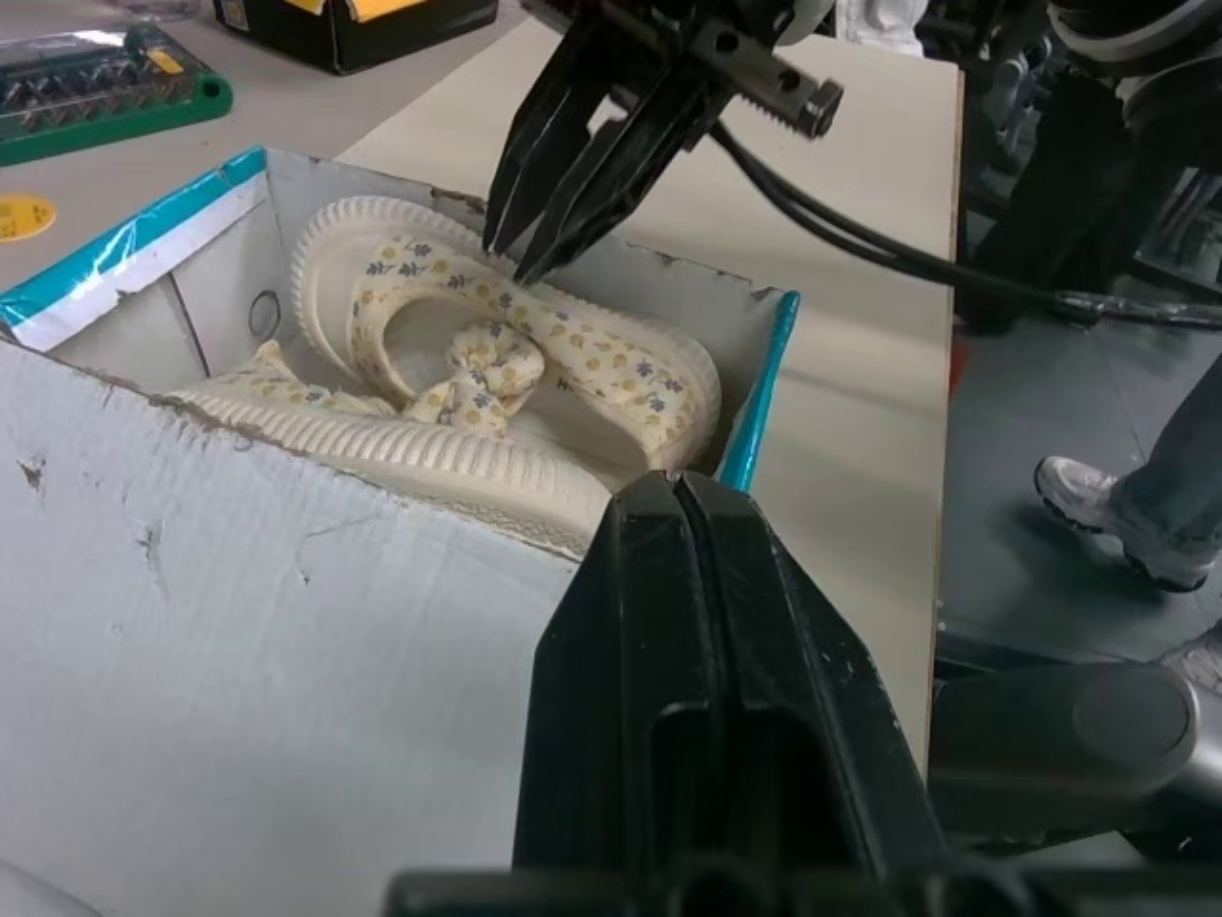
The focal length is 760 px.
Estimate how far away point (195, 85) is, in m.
0.456
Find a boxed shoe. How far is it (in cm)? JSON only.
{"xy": [316, 457], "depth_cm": 17.6}
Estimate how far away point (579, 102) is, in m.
0.200
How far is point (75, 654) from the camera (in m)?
0.177
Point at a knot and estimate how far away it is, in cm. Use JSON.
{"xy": [493, 358], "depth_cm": 24.7}
